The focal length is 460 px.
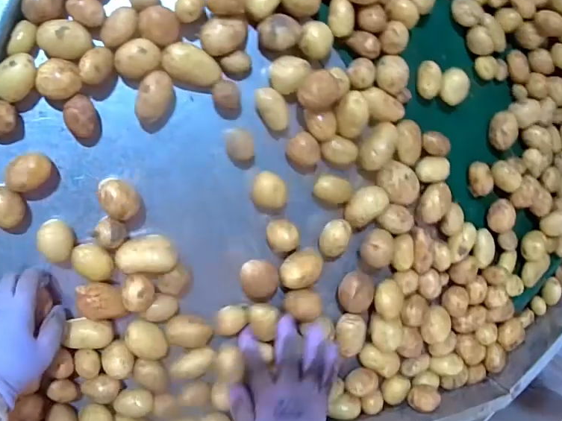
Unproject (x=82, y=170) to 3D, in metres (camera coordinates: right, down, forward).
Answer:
(-0.204, -0.044, 0.445)

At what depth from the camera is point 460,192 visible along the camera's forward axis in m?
0.566

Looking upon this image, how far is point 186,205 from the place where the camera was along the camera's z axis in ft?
1.580

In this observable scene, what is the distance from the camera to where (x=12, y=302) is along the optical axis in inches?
14.87

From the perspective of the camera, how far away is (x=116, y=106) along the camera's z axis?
1.455 feet

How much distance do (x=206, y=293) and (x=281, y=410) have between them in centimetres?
15.8

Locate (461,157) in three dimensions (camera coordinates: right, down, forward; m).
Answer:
(0.238, -0.070, 0.564)

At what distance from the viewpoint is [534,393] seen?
899 millimetres

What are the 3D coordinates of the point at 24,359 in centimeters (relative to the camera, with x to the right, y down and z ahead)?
(-23.3, 13.8, 36.0)

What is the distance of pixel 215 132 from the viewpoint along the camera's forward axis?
0.475 meters

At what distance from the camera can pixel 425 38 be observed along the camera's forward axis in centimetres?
56.2

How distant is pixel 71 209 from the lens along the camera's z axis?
44.8 centimetres

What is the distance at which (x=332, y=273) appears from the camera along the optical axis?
543mm
